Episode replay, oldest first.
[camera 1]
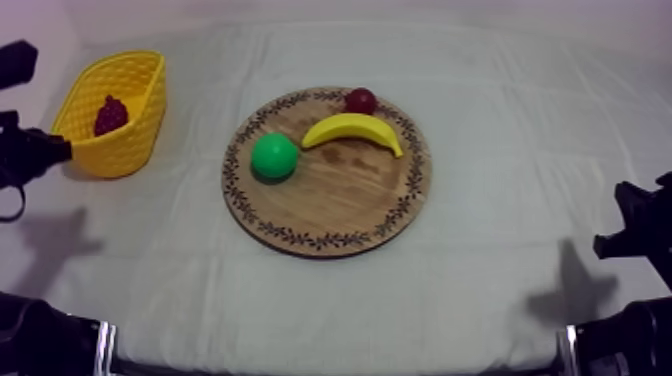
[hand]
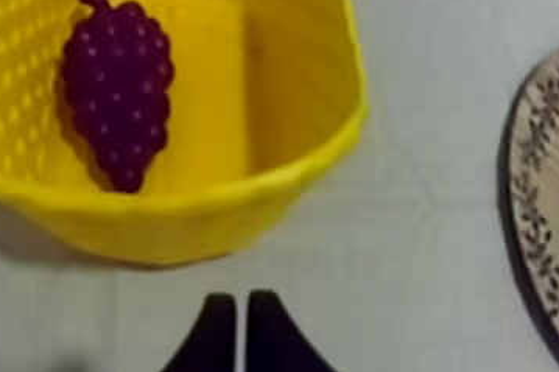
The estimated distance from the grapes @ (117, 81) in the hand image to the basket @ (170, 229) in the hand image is 118 millimetres.
